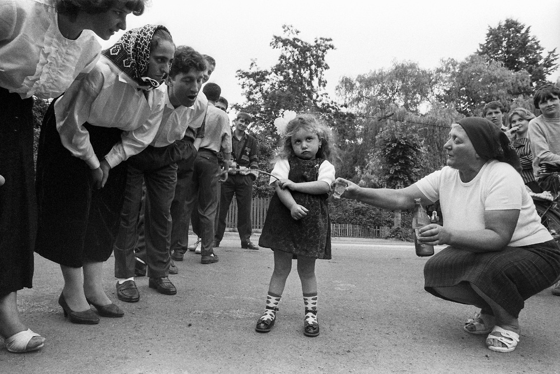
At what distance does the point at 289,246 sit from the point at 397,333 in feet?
2.94

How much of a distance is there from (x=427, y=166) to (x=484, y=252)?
23.2 meters

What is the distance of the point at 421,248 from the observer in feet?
9.64

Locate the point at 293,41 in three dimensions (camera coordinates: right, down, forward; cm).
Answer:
(100, -1102, 3597)

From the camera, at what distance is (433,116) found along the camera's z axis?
88.2 feet

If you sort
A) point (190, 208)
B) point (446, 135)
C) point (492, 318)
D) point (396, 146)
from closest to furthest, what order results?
1. point (492, 318)
2. point (190, 208)
3. point (396, 146)
4. point (446, 135)

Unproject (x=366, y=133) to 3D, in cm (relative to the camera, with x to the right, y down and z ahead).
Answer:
(530, -330, 2912)

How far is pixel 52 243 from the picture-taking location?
2900 millimetres

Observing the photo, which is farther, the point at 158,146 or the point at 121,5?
the point at 158,146

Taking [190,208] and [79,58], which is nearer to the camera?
[79,58]

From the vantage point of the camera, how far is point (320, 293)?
428cm

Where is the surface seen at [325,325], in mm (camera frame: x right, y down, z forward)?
(311, 943, 3240)

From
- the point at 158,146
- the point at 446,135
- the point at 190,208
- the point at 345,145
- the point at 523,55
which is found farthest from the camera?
the point at 523,55

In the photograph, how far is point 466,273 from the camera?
2.97 m

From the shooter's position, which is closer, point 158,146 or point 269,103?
point 158,146

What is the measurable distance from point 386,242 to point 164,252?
1163 centimetres

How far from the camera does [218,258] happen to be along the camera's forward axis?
579 centimetres

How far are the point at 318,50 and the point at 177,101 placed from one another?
3411cm

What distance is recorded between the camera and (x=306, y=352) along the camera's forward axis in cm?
265

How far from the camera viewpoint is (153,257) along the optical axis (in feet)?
12.9

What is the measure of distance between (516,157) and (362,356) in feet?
5.55

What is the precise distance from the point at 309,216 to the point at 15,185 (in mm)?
1780

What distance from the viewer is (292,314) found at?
3.48 meters
